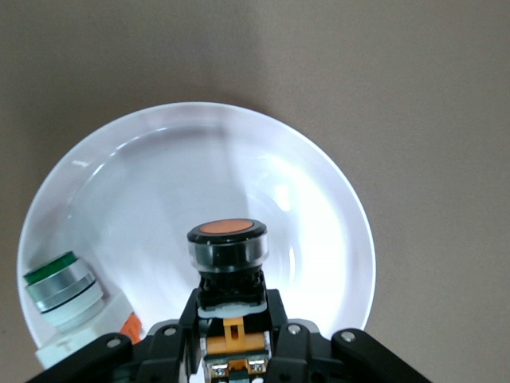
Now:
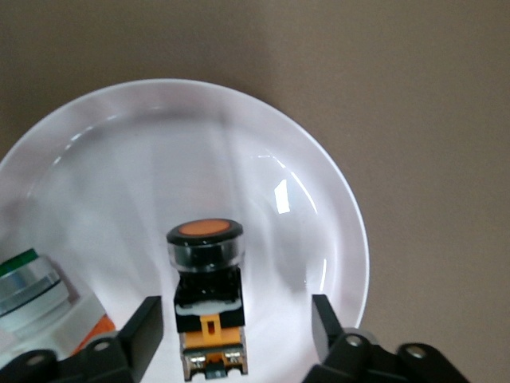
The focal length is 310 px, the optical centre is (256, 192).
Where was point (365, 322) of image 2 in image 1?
[370, 324]
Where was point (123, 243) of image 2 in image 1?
[151, 247]
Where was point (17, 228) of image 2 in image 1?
[57, 232]
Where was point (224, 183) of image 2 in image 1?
[244, 194]
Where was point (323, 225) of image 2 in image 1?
[334, 233]
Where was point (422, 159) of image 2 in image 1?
[425, 175]
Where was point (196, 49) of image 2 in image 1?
[222, 71]
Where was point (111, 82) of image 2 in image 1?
[144, 101]
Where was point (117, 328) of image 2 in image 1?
[144, 324]
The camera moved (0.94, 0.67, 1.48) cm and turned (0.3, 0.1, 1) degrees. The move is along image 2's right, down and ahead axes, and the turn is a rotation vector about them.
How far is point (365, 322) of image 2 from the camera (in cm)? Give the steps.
Same point in image 1: (370, 324)
Lens distortion: small
Without the rotation = (370, 324) rotated by (-0.3, -0.1, -1) degrees = (372, 324)
Shift in x = 372 - 365 = 7 px, too small to triangulate
Depth by eye ≈ 17.7 cm
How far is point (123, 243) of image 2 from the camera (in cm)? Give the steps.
Same point in image 1: (151, 247)
Lens distortion: small
Without the rotation = (151, 247) rotated by (-0.3, -0.1, -1) degrees = (151, 251)
Shift in x = 151 - 123 = 28 px
Pixels from centre = 151 - 256 = -105 px
Depth = (focal length × move right - pixels from centre × move ahead) / shift = (310 × 0.94 - (-105) × 1.48) / 28 = (291.4 - (-155.4)) / 28 = 446.8 / 28 = 16.0 cm
